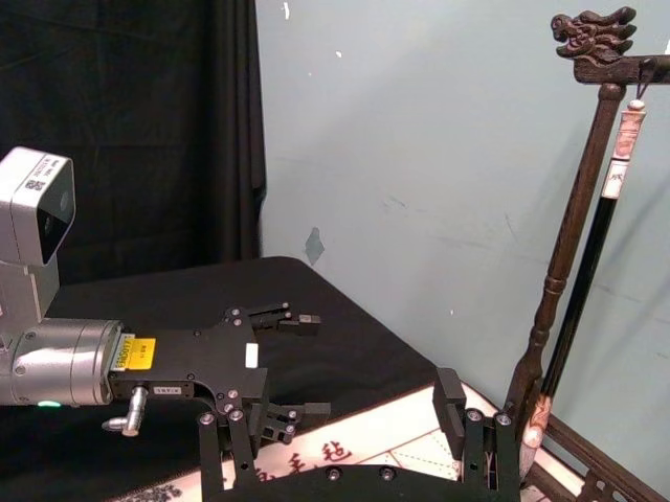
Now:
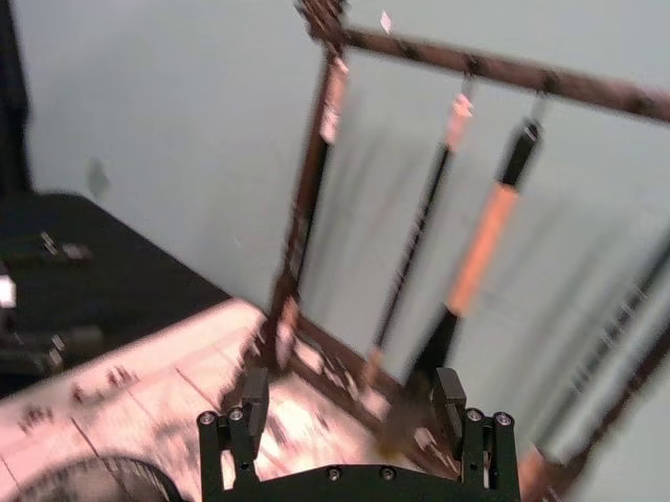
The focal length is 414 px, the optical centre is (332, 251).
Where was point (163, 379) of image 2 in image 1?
[376, 460]
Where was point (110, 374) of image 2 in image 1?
[326, 448]
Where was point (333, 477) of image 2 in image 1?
on the gripper
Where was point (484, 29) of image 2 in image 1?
out of view
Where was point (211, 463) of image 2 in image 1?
on the gripper
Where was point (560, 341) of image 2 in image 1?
out of view
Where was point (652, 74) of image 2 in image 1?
out of view
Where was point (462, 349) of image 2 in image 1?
out of view
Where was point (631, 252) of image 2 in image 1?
out of view
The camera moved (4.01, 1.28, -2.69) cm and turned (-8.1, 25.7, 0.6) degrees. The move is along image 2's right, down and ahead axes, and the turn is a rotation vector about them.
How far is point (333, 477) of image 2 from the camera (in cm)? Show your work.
Match in image 1: it moves with the camera, so can't triangulate
Depth ≈ 11.0 cm
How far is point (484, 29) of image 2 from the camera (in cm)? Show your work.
Match in image 1: out of view, so can't triangulate
Depth ≈ 34.3 cm
